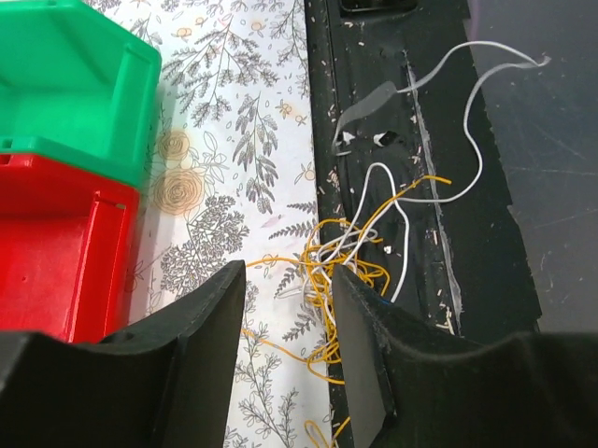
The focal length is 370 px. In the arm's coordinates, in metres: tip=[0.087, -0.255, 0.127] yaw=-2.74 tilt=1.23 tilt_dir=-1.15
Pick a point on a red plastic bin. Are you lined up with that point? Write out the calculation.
Red plastic bin: at (67, 218)
Spot straight below the gripper: (298, 309)
Error right in the image ≈ -0.177 m
Error up in the image ≈ 0.067 m
Image right, in the arm's axes = (cos(yaw), sin(yaw)) = (cos(-2.74), sin(-2.74)) = (-0.920, -0.391)
Image up, in the arm's axes = (-sin(yaw), cos(yaw)) = (0.391, -0.920)
Move = error right × image right + error up × image up = -0.177 × (-0.920, -0.391) + 0.067 × (0.391, -0.920) = (0.189, 0.008) m
New position = tip + move = (0.087, -0.255) + (0.189, 0.008) = (0.276, -0.247) m
Distance to move = √(0.189² + 0.008²) = 0.189 m
Lined up (within 0.02 m)? 0.189 ≥ 0.02, so no
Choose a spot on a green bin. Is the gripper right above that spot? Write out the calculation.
Green bin: at (79, 77)
Spot straight below the gripper: (298, 309)
Error right in the image ≈ -0.185 m
Error up in the image ≈ 0.189 m
Image right, in the arm's axes = (cos(yaw), sin(yaw)) = (cos(-2.74), sin(-2.74)) = (-0.920, -0.391)
Image up, in the arm's axes = (-sin(yaw), cos(yaw)) = (0.391, -0.920)
Move = error right × image right + error up × image up = -0.185 × (-0.920, -0.391) + 0.189 × (0.391, -0.920) = (0.244, -0.102) m
New position = tip + move = (0.087, -0.255) + (0.244, -0.102) = (0.331, -0.357) m
Distance to move = √(0.244² + (-0.102)²) = 0.264 m
Lined up (within 0.02 m)? 0.264 ≥ 0.02, so no
